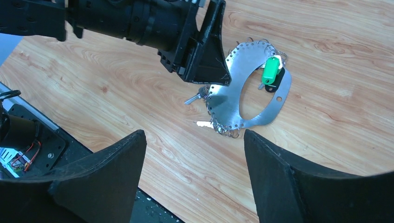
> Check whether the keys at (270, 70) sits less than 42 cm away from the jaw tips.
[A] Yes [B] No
[A]
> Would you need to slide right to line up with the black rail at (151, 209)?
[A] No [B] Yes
[A]
